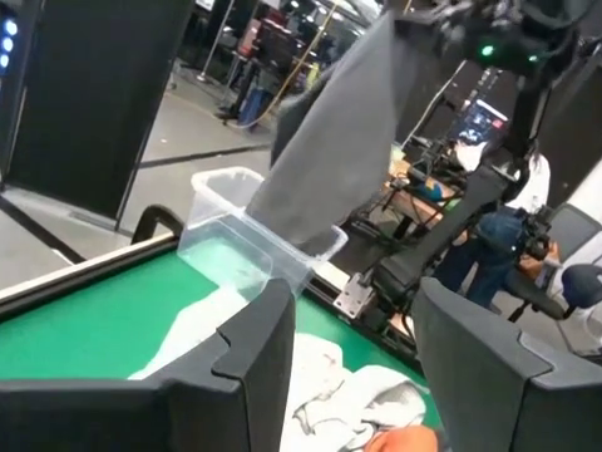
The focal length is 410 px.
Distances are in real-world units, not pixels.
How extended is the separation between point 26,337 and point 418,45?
61.0cm

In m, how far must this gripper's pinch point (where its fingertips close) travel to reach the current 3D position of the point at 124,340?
0.49

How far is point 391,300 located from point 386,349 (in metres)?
0.10

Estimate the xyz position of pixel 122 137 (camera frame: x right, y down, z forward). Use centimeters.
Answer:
(-83.5, -41.4, 192.5)

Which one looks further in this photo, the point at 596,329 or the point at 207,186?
the point at 596,329

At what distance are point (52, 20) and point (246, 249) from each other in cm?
161.8

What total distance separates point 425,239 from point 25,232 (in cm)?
184.7

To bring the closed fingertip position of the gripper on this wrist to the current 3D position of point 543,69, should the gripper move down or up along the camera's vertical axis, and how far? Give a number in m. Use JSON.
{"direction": "up", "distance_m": 0.232}

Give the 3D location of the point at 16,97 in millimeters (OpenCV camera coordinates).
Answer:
(-1274, -577, 1854)

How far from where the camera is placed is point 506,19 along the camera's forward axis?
49.2 centimetres

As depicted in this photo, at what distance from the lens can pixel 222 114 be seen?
4963 millimetres

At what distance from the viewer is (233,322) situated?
7.8 cm

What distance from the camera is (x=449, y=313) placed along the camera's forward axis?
0.264ft

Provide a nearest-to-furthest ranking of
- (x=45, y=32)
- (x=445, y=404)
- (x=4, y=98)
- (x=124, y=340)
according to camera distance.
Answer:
1. (x=445, y=404)
2. (x=124, y=340)
3. (x=45, y=32)
4. (x=4, y=98)

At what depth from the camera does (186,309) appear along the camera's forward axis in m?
0.59

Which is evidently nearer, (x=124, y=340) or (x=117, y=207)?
(x=124, y=340)

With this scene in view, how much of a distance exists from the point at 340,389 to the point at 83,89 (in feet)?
5.94

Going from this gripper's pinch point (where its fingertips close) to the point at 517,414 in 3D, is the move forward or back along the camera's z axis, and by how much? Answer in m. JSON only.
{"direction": "back", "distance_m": 0.051}

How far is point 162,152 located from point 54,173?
136.2 centimetres

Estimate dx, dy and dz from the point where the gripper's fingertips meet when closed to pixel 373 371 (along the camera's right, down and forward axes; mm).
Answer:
(96, 201, 503)

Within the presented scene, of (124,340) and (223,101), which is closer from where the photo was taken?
(124,340)

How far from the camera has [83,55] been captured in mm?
1742

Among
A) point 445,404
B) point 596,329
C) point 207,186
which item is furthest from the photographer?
point 596,329

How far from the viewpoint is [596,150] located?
4089mm

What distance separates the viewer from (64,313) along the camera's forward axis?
0.52 m

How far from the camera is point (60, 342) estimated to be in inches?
18.91

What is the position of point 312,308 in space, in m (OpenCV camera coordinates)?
(0.024, 0.160, 0.788)
